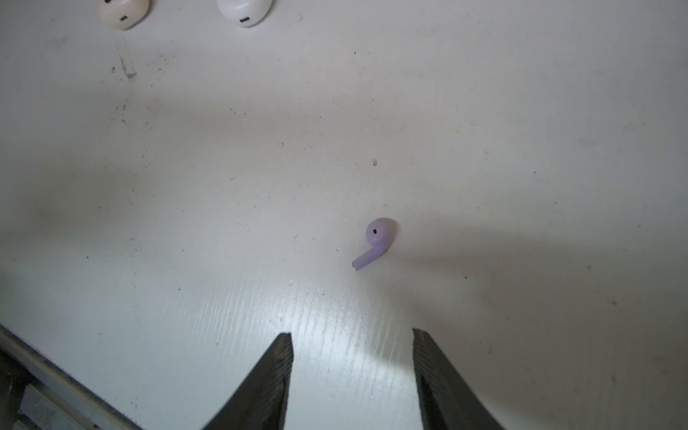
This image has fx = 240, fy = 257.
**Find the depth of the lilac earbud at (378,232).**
14.9 cm.

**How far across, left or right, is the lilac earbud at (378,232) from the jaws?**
1.7 cm to the right.

